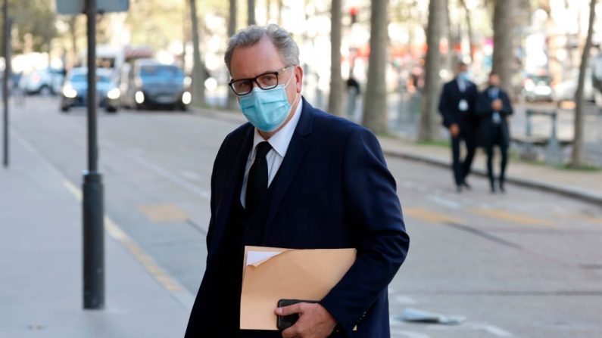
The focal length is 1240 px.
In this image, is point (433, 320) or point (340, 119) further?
point (433, 320)

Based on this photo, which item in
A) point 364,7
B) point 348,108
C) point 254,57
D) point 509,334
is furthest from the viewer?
point 364,7

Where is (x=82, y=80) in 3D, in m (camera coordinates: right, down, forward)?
(-7.88, -3.19, 44.78)

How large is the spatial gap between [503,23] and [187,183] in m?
9.88

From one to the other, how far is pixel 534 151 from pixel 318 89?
1966 cm

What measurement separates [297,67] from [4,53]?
17.3 m

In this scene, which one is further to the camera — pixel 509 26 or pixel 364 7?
pixel 364 7

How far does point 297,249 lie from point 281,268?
74 millimetres

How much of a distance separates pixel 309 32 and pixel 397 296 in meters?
56.9

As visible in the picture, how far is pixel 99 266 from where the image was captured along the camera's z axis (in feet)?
26.7

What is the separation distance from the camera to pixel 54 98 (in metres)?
67.8

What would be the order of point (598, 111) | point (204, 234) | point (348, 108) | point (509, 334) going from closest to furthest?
point (509, 334), point (204, 234), point (598, 111), point (348, 108)

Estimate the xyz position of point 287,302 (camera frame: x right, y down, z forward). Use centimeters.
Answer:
(-4, 38, 349)

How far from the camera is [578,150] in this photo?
21500 millimetres

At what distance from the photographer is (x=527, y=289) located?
959 cm

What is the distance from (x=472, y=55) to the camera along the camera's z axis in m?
63.1

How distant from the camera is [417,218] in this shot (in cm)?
1417

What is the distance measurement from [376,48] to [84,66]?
3594 centimetres

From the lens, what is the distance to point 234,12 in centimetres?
4762

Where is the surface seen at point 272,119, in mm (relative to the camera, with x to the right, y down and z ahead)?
(-83, -141, 3572)

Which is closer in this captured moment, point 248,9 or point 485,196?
point 485,196

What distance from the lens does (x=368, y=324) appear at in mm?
3596

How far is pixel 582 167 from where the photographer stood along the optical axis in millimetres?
21438
